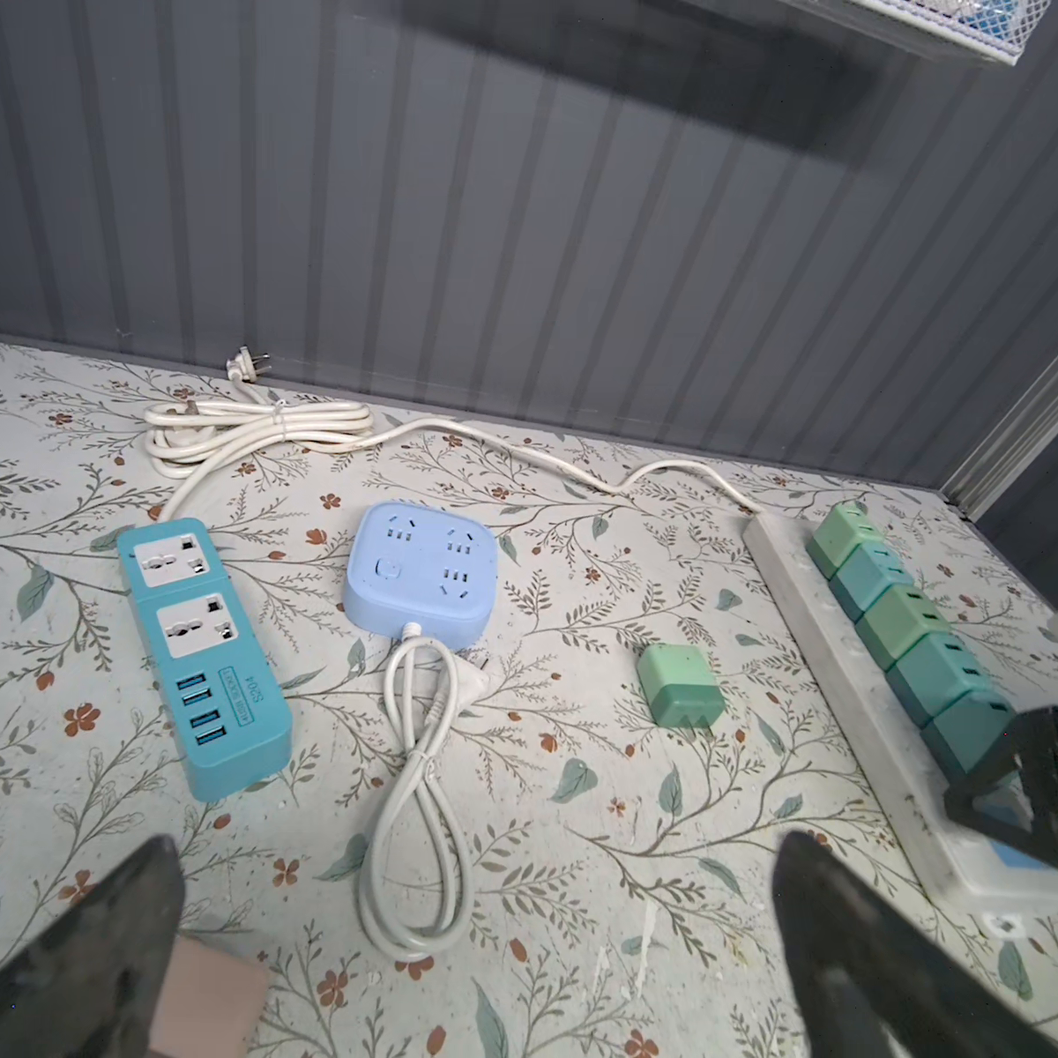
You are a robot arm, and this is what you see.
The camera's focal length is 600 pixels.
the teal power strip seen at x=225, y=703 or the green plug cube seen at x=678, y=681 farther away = green plug cube
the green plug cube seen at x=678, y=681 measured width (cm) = 4.8
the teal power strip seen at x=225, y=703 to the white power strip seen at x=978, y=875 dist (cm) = 41.8
